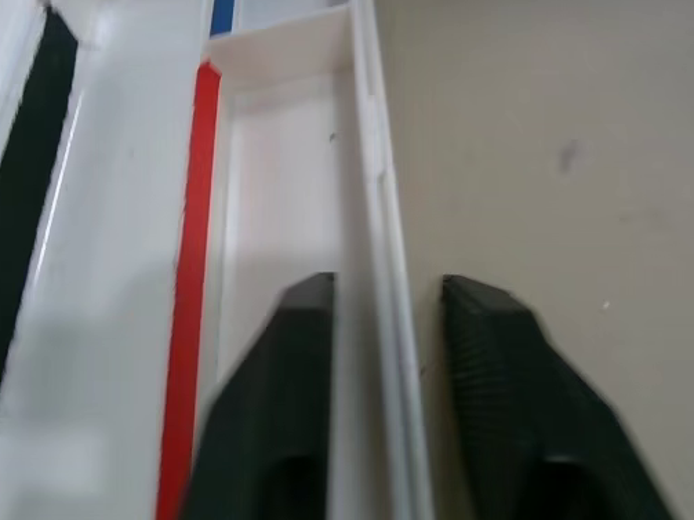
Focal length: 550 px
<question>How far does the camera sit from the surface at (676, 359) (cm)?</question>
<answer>Maybe 9.2 cm.</answer>
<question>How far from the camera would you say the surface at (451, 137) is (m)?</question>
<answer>Approximately 0.118 m.</answer>
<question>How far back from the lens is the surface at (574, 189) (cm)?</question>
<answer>Depth: 11.1 cm.</answer>
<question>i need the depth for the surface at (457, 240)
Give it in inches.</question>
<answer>It's 4.2 in away.</answer>
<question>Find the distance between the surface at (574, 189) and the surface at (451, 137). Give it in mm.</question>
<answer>The distance is about 28 mm.</answer>
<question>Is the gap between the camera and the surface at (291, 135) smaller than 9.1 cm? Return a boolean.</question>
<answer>False</answer>
